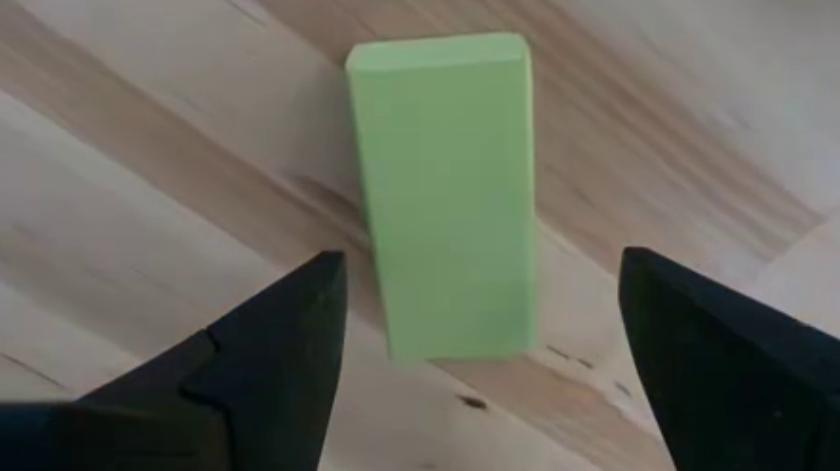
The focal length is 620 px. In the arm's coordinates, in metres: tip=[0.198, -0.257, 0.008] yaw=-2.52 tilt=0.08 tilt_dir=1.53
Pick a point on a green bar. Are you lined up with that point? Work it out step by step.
Green bar: pixel (443, 196)
Going straight down, the gripper lands at: (490, 259)
Error right in the picture ~ -0.008 m
Error up in the picture ~ 0.012 m
Picture right, in the arm's axes = (cos(yaw), sin(yaw)) = (cos(-2.52), sin(-2.52)) = (-0.813, -0.582)
Picture up, in the arm's axes = (-sin(yaw), cos(yaw)) = (0.582, -0.813)
Move = error right * picture right + error up * picture up = -0.008 * (-0.813, -0.582) + 0.012 * (0.582, -0.813) = (0.013, -0.005) m
New position = tip + move = (0.198, -0.257) + (0.013, -0.005) = (0.211, -0.262) m
Length of the move = sqrt(0.013**2 + (-0.005)**2) = 0.014 m
Lined up (within 0.02 m)? 0.014 < 0.02, so yes
